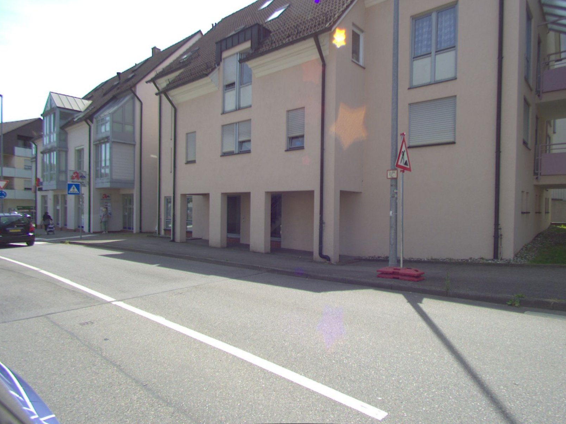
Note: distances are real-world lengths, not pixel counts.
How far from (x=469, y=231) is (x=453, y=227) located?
0.45m

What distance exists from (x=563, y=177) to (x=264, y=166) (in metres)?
9.94

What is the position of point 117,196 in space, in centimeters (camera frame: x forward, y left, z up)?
(2543, 1165, 104)

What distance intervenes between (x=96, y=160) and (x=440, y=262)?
22.9 metres

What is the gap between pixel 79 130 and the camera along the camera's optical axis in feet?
84.1

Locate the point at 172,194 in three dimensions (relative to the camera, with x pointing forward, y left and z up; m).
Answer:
(17.24, 5.32, 0.83)

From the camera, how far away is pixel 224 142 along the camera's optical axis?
47.7 feet

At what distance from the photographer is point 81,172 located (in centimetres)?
2432

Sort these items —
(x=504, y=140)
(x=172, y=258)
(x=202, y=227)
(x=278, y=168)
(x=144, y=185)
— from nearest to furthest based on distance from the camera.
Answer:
(x=504, y=140)
(x=172, y=258)
(x=278, y=168)
(x=202, y=227)
(x=144, y=185)

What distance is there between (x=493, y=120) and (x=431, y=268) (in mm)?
4461

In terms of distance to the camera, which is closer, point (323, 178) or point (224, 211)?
point (323, 178)

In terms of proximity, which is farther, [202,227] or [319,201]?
[202,227]

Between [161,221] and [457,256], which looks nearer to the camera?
[457,256]

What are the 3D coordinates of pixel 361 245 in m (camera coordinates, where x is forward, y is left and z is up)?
(12.20, -2.76, -1.13)

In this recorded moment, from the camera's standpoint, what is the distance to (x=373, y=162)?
11837 millimetres

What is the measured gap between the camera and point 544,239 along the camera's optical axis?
10.8 m

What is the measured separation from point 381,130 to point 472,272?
18.9ft

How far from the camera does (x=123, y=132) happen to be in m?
23.3

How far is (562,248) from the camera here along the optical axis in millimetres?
8939

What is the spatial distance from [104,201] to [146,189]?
10.3 ft

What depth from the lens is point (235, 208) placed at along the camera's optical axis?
1951cm

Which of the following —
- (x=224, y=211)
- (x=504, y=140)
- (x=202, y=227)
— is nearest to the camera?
(x=504, y=140)

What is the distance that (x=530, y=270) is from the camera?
744cm
